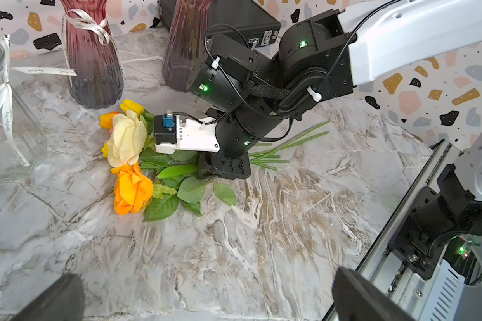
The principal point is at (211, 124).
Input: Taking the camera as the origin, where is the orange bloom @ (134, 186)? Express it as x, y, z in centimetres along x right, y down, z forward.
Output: (-10.9, 6.7, 38.2)
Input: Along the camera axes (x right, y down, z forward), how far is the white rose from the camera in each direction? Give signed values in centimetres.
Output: (-12.2, -0.4, 40.0)
